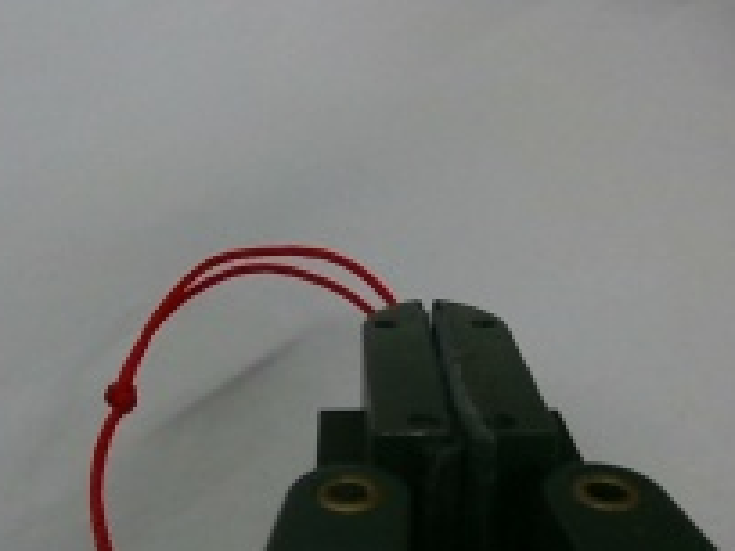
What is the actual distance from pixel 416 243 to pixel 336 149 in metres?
0.028

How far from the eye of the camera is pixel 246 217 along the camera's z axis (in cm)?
15.8

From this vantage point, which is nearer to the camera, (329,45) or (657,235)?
(657,235)

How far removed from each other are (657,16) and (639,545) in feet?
0.523

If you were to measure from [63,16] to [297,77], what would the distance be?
0.194ft

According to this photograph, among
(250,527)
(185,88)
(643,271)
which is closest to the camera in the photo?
(250,527)

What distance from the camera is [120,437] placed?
5.29 inches

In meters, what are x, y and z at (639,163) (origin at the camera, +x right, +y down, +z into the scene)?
(0.058, -0.024, 0.167)

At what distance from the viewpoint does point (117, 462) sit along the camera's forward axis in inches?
5.21

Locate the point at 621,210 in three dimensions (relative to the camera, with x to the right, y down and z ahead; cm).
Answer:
(5.2, -1.3, 16.1)

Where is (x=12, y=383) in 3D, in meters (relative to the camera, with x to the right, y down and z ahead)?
(-0.064, 0.020, 0.139)

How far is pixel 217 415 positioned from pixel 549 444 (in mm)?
74

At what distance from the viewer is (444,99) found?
17.5cm

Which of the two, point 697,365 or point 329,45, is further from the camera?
point 329,45

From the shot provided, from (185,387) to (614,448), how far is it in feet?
0.251

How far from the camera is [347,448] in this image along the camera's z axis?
88mm

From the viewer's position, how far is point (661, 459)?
0.441ft

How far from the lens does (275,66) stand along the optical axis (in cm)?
17.9

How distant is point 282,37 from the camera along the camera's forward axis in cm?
18.4

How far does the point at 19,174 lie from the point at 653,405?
0.438 feet

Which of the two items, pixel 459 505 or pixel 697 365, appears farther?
pixel 697 365

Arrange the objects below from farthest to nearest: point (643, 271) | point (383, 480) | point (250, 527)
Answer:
point (643, 271) → point (250, 527) → point (383, 480)

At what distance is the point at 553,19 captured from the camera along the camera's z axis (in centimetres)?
18.8
